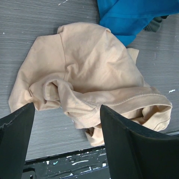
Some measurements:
Prompt: Along the approach vector, what's the offset from the TCP to the teal-blue garment @ [136, 15]?
(1) 258 mm (2) 139 mm (3) 477 mm (4) 883 mm
Response: (1) 258 mm

Prompt: sideways move needed to align with the teal-blue garment @ [136, 15]?
(1) 153 mm to the left (2) 153 mm to the right
Response: (2) 153 mm to the right

Prompt: If I'm looking through this camera, how far away is the beige t-shirt @ [91, 67]?
(1) 92 mm (2) 166 mm (3) 299 mm
Response: (3) 299 mm

Prompt: Looking at the image, how far left or right of the fingertips is the beige t-shirt @ [91, 67]?
(1) 48 mm to the left (2) 48 mm to the right
Response: (2) 48 mm to the right

